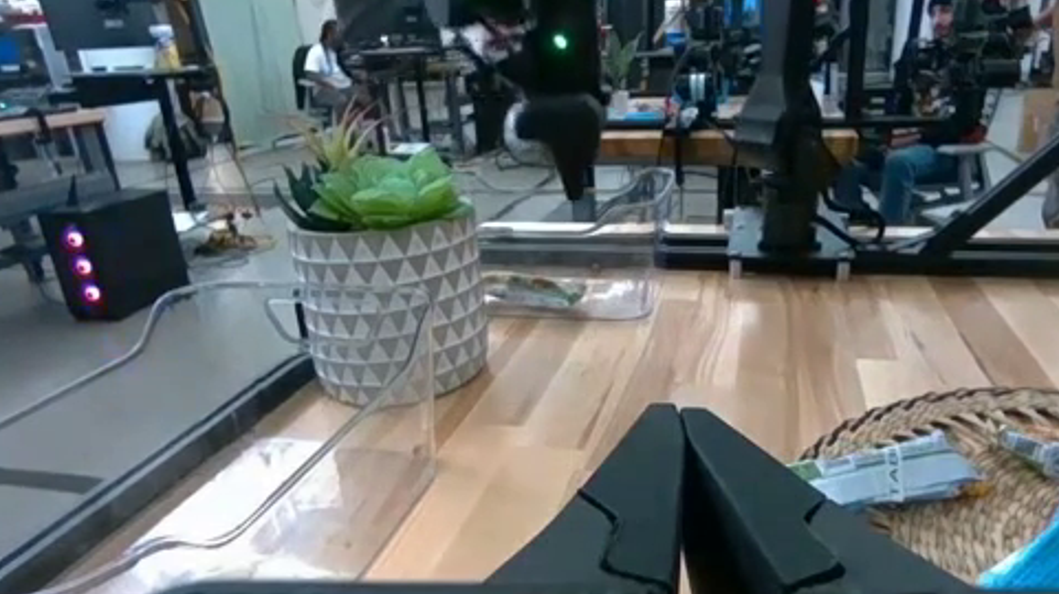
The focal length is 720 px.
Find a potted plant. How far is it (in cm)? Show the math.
Location: (381, 216)
Endpoints: (299, 277), (473, 238)
Apparent size = sqrt((473 - 299)^2 + (277 - 238)^2) = 178 px
Real size: about 11.9 cm
Depth = focal length * real size / apparent size = 720 * 11.9 / 178 = 48.1 cm
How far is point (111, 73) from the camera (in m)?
3.774
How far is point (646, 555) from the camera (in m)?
0.063
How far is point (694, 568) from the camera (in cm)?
9.1
